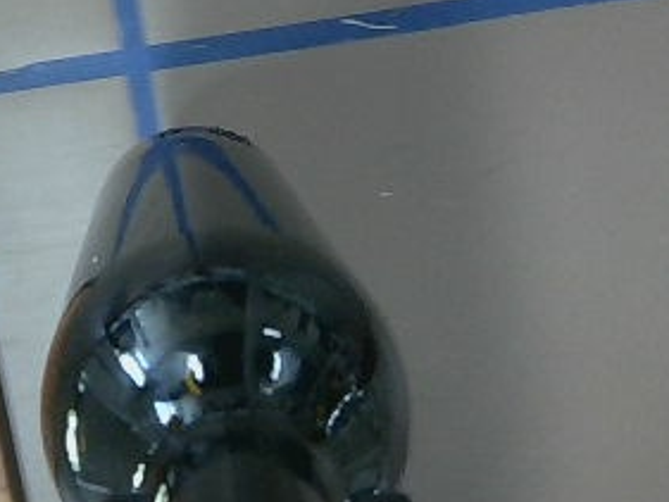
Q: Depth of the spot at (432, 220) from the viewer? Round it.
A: 44 cm
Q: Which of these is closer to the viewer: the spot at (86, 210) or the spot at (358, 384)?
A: the spot at (358, 384)
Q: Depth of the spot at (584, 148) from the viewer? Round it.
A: 44 cm
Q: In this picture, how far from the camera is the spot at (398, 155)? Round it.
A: 44 cm
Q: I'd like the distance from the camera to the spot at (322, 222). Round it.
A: 44 cm
